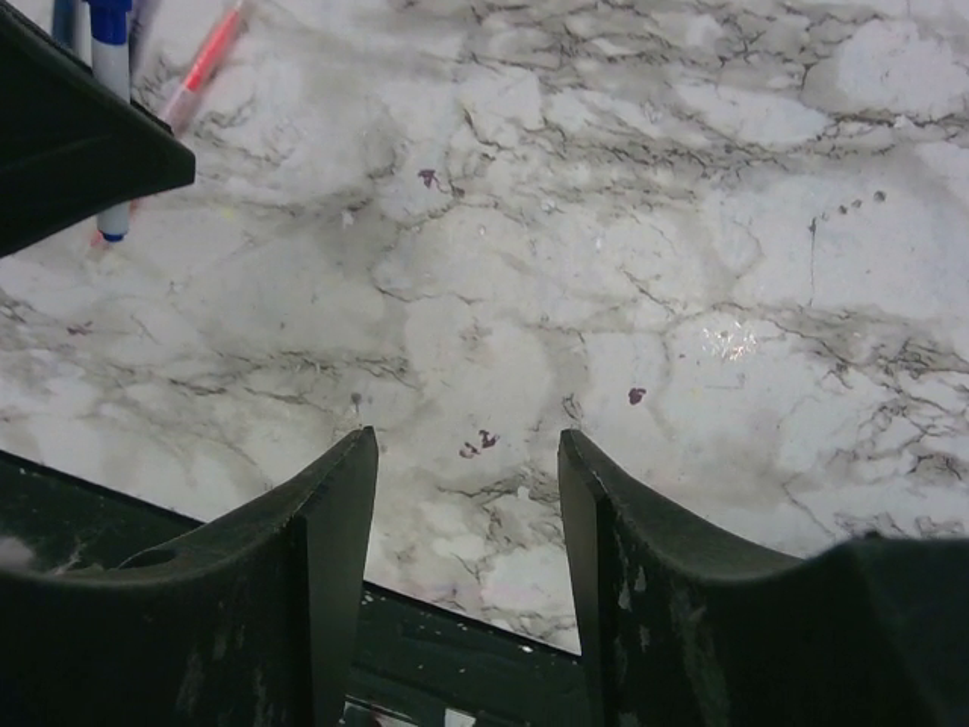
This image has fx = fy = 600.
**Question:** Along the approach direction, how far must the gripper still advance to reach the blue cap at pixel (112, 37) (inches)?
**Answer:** 3.8 in

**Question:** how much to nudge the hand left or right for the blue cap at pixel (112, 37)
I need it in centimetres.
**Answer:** left: 10.0 cm

